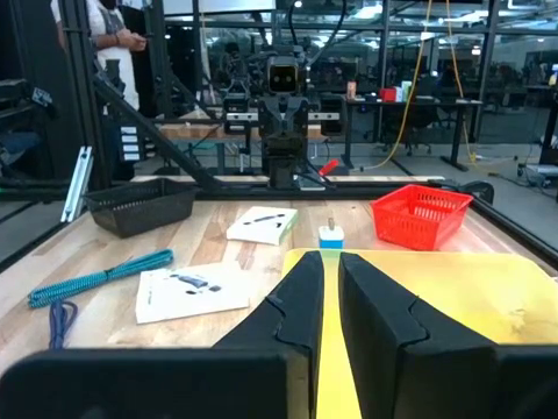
Input: Report the depth value at the point at (178,310).
A) 22 centimetres B) 42 centimetres
Output: B)
Input: Report the depth value at the point at (374,151).
A) 431 centimetres B) 283 centimetres
Output: A)
Input: Report the depth value at the point at (394,114).
A) 854 centimetres B) 284 centimetres C) 592 centimetres D) 410 centimetres
Output: D)
